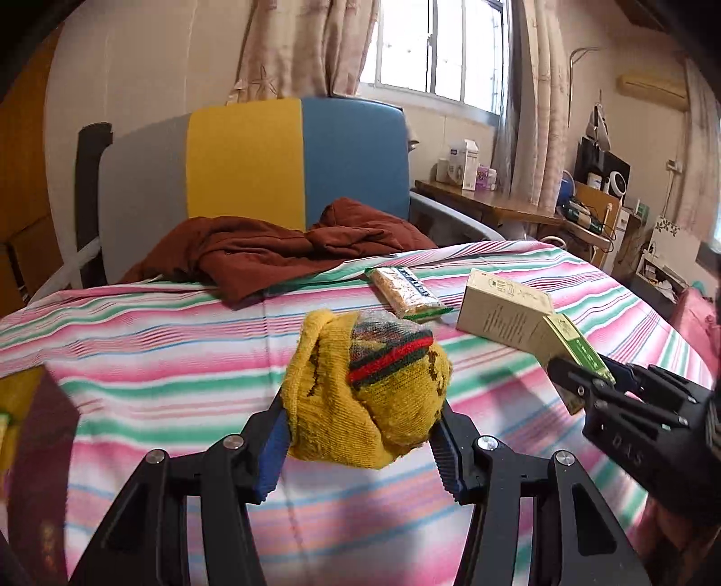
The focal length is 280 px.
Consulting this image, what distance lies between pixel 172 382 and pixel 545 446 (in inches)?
11.26

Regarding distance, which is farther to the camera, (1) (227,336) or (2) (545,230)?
(2) (545,230)

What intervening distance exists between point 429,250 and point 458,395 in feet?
0.838

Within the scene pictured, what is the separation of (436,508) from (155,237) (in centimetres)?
96.3

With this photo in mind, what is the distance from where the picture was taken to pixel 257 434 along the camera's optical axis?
0.253ft

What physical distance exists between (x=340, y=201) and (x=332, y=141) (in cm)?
33.7

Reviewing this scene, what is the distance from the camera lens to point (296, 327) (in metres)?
0.250

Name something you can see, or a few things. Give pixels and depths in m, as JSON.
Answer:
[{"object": "balled yellow sock", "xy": [367, 392], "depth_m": 0.090}, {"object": "rust-brown garment", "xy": [280, 248], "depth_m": 0.316}, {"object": "chair", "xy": [253, 162], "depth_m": 0.705}]

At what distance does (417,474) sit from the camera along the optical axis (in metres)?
0.140

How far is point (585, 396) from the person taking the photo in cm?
11.9

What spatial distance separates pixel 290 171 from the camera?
2.467ft

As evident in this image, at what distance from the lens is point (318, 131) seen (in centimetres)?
73.6

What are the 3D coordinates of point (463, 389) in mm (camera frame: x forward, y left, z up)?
(202, -83, -58)

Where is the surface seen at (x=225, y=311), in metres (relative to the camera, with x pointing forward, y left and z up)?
(0.263, 0.137, 0.004)

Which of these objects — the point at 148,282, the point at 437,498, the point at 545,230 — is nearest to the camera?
the point at 437,498

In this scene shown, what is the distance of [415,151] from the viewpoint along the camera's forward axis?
112.9 centimetres

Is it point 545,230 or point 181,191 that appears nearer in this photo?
point 181,191

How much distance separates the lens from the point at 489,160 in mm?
1264
